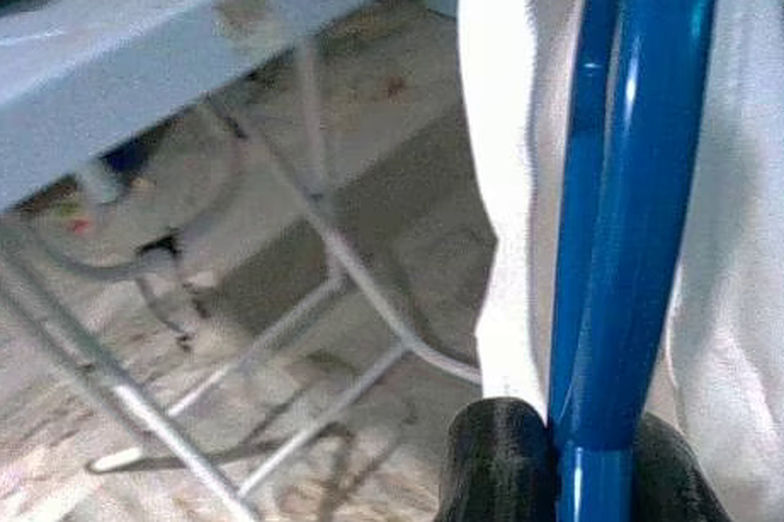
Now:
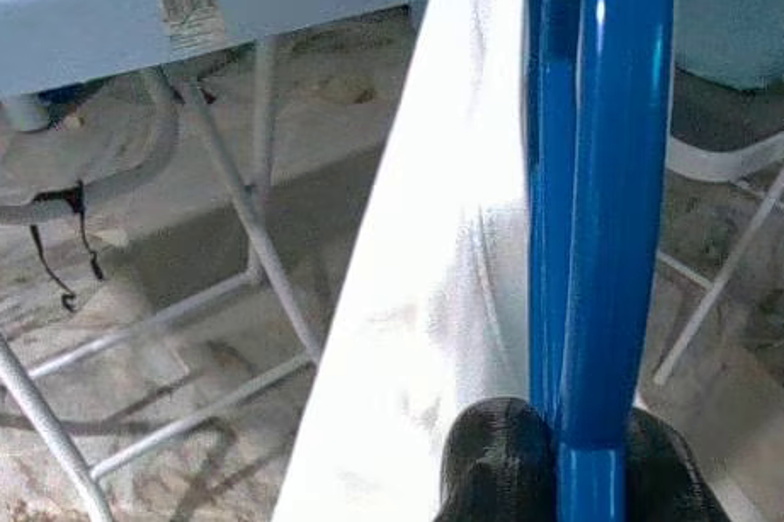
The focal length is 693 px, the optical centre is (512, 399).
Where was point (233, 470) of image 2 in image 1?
[361, 467]
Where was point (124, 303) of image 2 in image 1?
[228, 337]
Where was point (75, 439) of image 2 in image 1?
[218, 466]
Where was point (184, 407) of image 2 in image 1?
[302, 419]
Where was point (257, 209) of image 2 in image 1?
[328, 215]
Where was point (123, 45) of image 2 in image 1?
[189, 71]
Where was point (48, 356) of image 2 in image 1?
[177, 397]
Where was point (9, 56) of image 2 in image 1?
[101, 109]
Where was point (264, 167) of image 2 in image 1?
[325, 174]
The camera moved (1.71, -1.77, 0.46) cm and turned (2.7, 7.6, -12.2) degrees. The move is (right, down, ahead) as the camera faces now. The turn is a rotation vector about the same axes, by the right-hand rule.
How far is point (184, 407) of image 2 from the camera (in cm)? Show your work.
In image 1: (302, 419)
Lens distortion: small
With the camera's turn undone = (302, 419) rotated by (-2.7, -7.6, 12.2) degrees = (194, 396)
Disparity in y = 396 - 407 = -11 px
Pixels from centre = 396 - 399 = -3 px
Depth = (focal length × move down - pixels from centre × move ahead) / disparity = (693 × (-1.77) - (-3) × 0.46) / (-11) = (-1226.61 - (-1.38)) / (-11) = -1225.23 / (-11) = 111.4 cm
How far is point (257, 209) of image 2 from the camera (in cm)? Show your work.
In image 1: (328, 215)
Lens distortion: small
With the camera's turn undone = (328, 215) rotated by (-2.7, -7.6, 12.2) degrees = (271, 197)
Disparity in x = 271 - 257 = 14 px
Pixels from centre = 271 - 512 = -241 px
Depth = (focal length × move right - pixels from centre × move ahead) / disparity = (693 × 1.71 - (-241) × 0.46) / 14 = (1185.03 - (-110.86)) / 14 = 1295.89 / 14 = 92.6 cm
